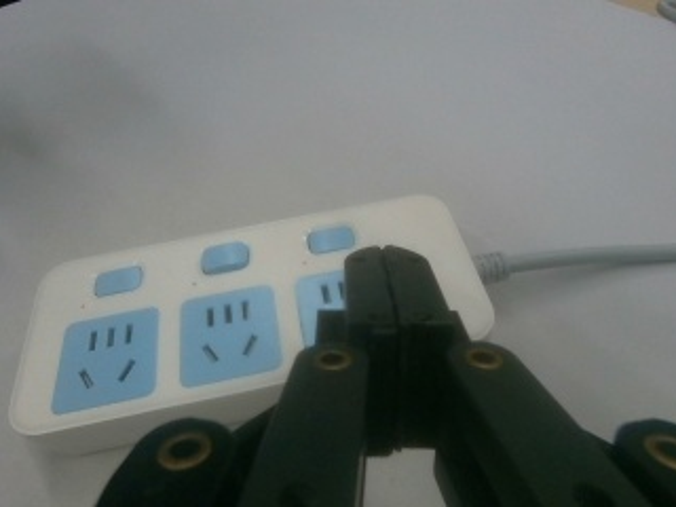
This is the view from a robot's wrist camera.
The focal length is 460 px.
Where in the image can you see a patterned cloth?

No patterned cloth visible.

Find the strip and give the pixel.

(167, 317)

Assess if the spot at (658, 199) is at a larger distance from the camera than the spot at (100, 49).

No.

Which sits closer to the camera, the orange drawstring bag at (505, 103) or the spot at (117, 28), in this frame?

Not visible.

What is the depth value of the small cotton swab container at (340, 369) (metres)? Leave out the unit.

Can't see any small cotton swab container.

